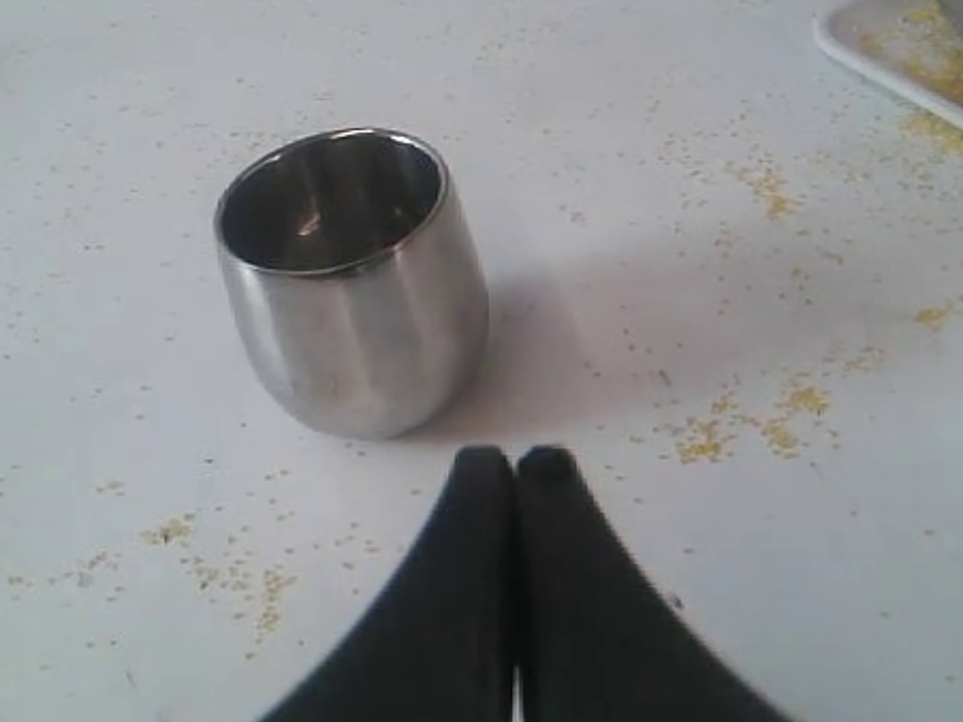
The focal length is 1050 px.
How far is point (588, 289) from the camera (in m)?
0.359
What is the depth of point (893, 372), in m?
0.313
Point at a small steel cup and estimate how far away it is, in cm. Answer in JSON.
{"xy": [357, 291], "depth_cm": 27.1}
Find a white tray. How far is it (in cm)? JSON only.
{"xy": [850, 33], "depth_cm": 46.4}
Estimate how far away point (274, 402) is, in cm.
33.8
